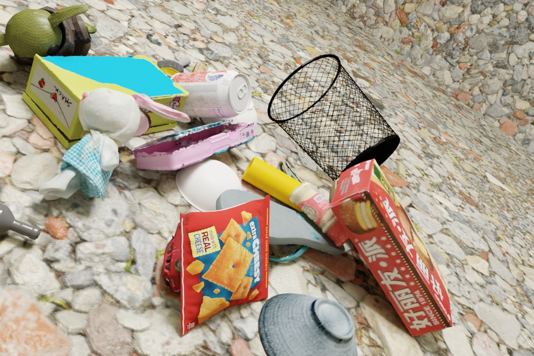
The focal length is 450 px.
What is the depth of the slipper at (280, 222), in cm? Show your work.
Edges: (217, 199), (342, 253)
Physical span across the line of sight ≈ 19.8 cm
Span in the image = √((342 − 217)² + (253 − 199)²) = 136 px
Distance = focal length × physical span ÷ span in the image = 450 × 19.8 ÷ 136 = 65.5 cm
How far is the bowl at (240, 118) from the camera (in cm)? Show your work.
Edges: (203, 122), (254, 105)
Physical span across the line of sight ≈ 10.1 cm
Span in the image = √((254 − 203)² + (122 − 105)²) = 54 px
Distance = focal length × physical span ÷ span in the image = 450 × 10.1 ÷ 54 = 84.2 cm
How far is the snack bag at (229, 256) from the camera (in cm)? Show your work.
Edges: (184, 213), (184, 335)
Physical span across the line of sight ≈ 13.7 cm
Span in the image = 335 − 213 = 122 px
Distance = focal length × physical span ÷ span in the image = 450 × 13.7 ÷ 122 = 50.5 cm
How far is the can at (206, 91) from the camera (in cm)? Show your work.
Edges: (173, 81), (246, 76)
Physical span across the line of sight ≈ 12.5 cm
Span in the image = √((246 − 173)² + (81 − 76)²) = 73 px
Distance = focal length × physical span ÷ span in the image = 450 × 12.5 ÷ 73 = 77.1 cm
